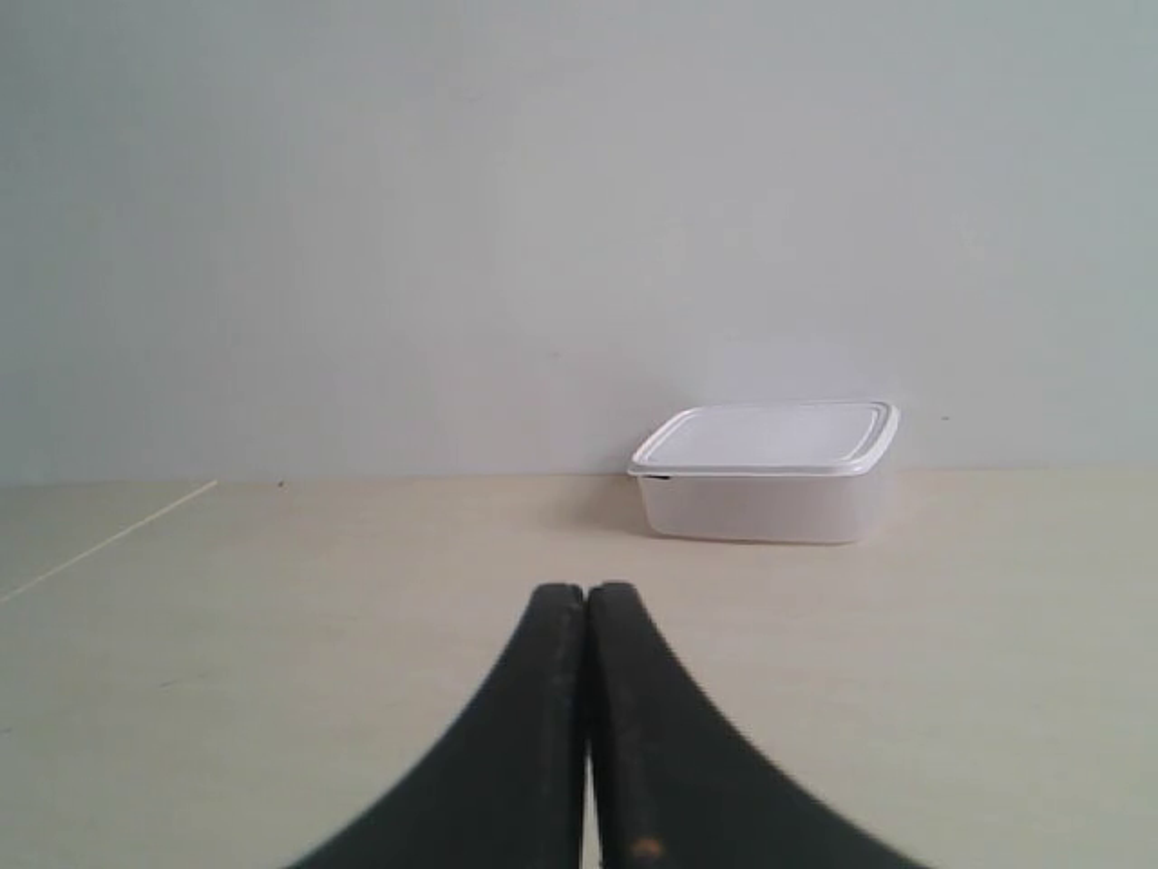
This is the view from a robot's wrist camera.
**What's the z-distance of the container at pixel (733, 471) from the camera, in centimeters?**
About 64.1 centimeters

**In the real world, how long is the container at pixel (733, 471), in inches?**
About 7.3 inches

